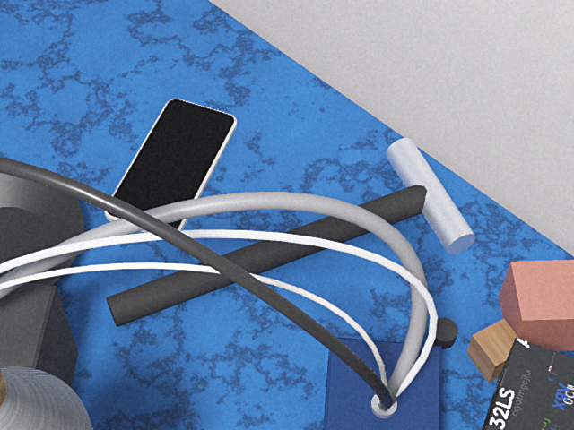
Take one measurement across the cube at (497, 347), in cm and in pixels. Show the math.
Actual span: about 3.8 cm
Opposite edges: (475, 364), (515, 334)
Span in the image = sqrt((515 - 475)^2 + (364 - 334)^2) = 50 px
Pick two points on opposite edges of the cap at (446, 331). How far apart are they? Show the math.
Actual span: about 2.4 cm
Opposite edges: (443, 349), (449, 319)
Span in the image = sqrt((449 - 443)^2 + (349 - 319)^2) = 31 px
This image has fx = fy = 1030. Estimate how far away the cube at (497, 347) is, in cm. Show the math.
Distance from the camera = focal length * actual span / span in the image = 1030 * 3.8 / 50 = 78.3 cm
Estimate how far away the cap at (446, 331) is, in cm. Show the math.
Distance from the camera = focal length * actual span / span in the image = 1030 * 2.4 / 31 = 79.7 cm
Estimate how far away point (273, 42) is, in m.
1.48
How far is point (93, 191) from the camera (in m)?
0.51
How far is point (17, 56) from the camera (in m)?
0.98
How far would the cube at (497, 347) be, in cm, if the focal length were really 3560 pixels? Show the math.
Distance from the camera = focal length * actual span / span in the image = 3560 * 3.8 / 50 = 270.6 cm
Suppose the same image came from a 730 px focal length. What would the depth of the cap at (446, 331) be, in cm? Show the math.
Distance from the camera = focal length * actual span / span in the image = 730 * 2.4 / 31 = 56.5 cm
